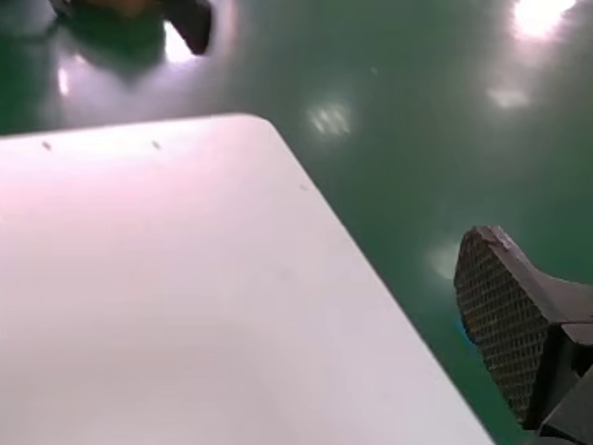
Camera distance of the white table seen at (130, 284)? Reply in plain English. The distance between the lens and the white table seen at (130, 284) is 0.831 m.
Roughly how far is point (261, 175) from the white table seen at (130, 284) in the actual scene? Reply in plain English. The distance from point (261, 175) to the white table seen at (130, 284) is 0.285 m.
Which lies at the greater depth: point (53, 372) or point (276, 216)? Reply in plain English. Between point (276, 216) and point (53, 372), the one that lies farther from the camera is point (276, 216).
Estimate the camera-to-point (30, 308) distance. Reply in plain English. Along the camera's viewing axis, point (30, 308) is 0.778 m out.
